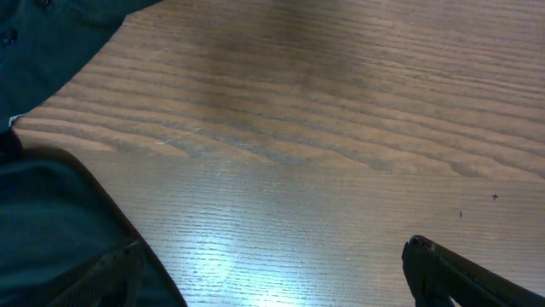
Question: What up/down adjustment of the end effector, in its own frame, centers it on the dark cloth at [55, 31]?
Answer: Up: 6.4 cm.

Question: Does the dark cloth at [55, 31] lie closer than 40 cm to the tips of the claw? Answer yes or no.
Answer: Yes.

